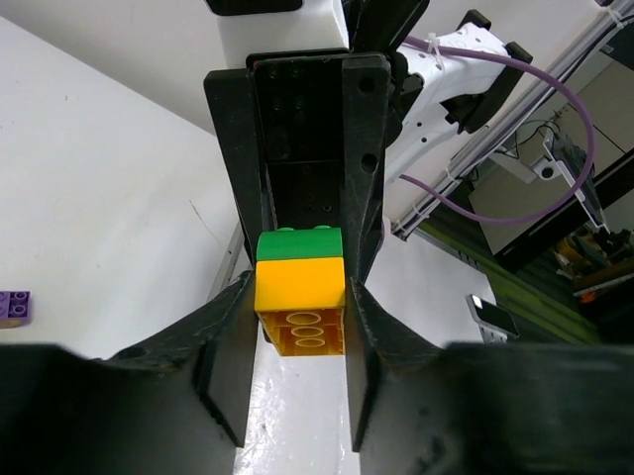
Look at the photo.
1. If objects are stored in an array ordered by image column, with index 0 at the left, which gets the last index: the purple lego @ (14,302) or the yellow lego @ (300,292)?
the yellow lego
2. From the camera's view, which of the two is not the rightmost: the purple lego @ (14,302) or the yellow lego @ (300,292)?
the purple lego
